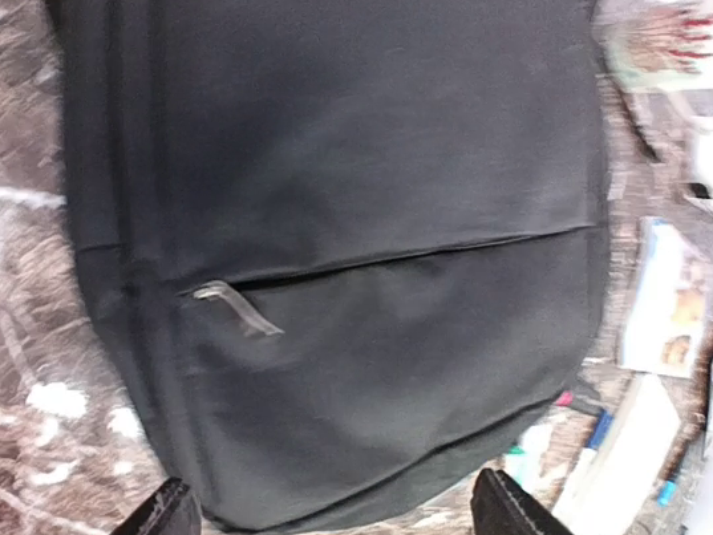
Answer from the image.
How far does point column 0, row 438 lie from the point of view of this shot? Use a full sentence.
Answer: Looking through the camera, point column 0, row 438 is about 167 mm away.
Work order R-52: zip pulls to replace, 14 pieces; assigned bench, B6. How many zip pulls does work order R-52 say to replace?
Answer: 14 pieces
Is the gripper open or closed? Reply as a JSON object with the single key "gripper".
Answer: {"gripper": "open"}
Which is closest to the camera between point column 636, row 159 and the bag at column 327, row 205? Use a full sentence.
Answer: The nearer to the camera, of point column 636, row 159 and the bag at column 327, row 205, is the bag at column 327, row 205.
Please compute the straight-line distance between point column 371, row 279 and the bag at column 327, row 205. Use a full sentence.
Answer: Going straight from point column 371, row 279 to the bag at column 327, row 205 covers 38 mm.
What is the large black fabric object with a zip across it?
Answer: It looks like a black fabric bag or pouch.
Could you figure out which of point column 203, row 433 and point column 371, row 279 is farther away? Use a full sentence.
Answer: Of point column 203, row 433 and point column 371, row 279, the more remote from the camera is point column 371, row 279.
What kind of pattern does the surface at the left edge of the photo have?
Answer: It has a marbled pattern of brownish-grey with pale veins.
